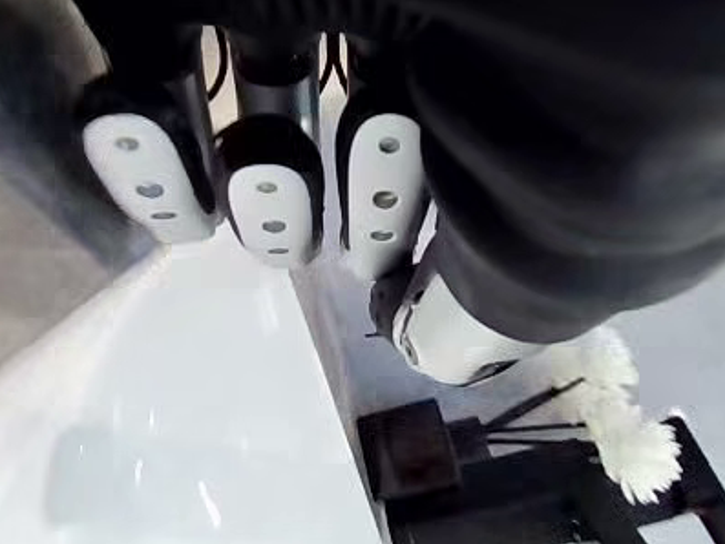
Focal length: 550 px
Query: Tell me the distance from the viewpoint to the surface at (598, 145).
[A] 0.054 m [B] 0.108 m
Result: A
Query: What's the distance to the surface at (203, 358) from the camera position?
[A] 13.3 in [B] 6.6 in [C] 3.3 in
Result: B
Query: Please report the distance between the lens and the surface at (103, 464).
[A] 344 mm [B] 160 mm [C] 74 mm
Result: B
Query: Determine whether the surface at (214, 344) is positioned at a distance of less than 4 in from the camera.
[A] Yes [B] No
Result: B
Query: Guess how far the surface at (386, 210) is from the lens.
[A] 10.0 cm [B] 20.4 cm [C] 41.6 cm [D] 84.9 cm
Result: A
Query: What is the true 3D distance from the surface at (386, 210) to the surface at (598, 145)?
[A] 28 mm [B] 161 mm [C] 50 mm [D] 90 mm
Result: C
